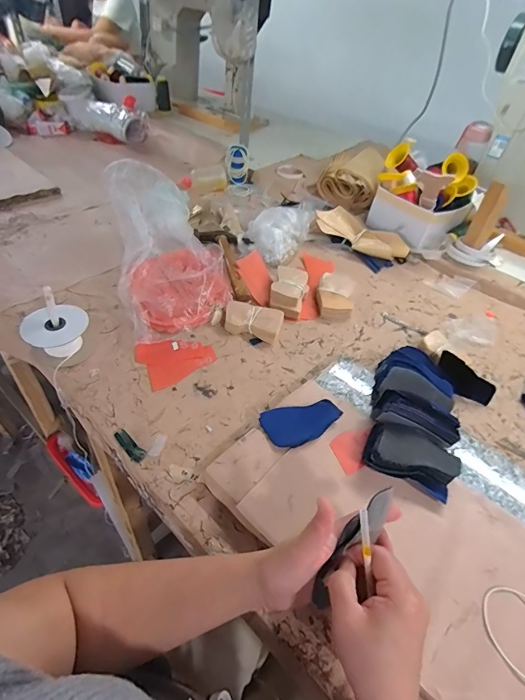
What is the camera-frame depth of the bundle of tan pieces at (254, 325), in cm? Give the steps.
Edges: (225, 314), (280, 329)
Real span parallel to the image plane ~ 10.1 cm
Span in pixels = sqrt((280 - 225)**2 + (329 - 314)**2) = 57 px
Focal length ~ 380 px
Distance from the camera = focal length * real span / span in pixels = 380 * 10.1 / 57 = 67.3 cm
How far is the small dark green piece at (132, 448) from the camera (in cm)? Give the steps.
Edges: (115, 432), (143, 460)
Real span parallel to the image plane ~ 5.1 cm
Span in pixels = sqrt((143 - 115)**2 + (460 - 432)**2) = 40 px
Distance from the camera = focal length * real span / span in pixels = 380 * 5.1 / 40 = 48.4 cm
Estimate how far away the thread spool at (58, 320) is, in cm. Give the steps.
Edges: (26, 315), (80, 350)
Real span parallel to the image plane ~ 9.9 cm
Span in pixels = sqrt((80 - 26)**2 + (350 - 315)**2) = 64 px
Distance from the camera = focal length * real span / span in pixels = 380 * 9.9 / 64 = 58.8 cm
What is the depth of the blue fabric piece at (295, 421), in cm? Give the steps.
Edges: (259, 426), (342, 412)
Real span parallel to the image plane ~ 11.3 cm
Span in pixels = sqrt((342 - 259)**2 + (426 - 412)**2) = 84 px
Distance from the camera = focal length * real span / span in pixels = 380 * 11.3 / 84 = 51.1 cm
